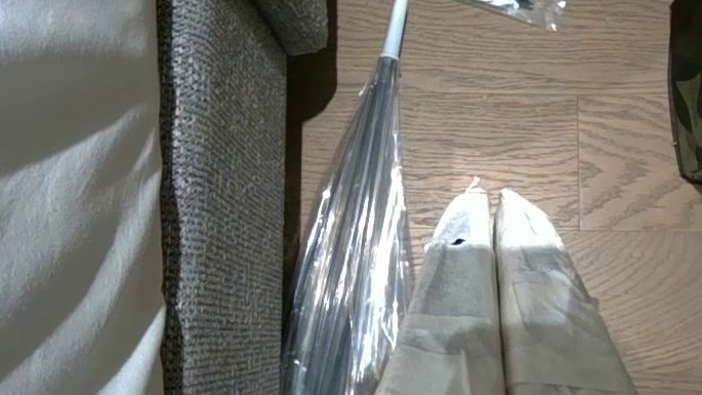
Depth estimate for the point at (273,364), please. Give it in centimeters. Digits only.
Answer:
48
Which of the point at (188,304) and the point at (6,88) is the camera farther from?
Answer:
point at (188,304)
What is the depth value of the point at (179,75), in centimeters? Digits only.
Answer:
34
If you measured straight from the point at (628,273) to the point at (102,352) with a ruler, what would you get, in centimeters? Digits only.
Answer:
50
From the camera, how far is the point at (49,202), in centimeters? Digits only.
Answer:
23
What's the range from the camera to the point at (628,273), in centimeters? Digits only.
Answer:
60
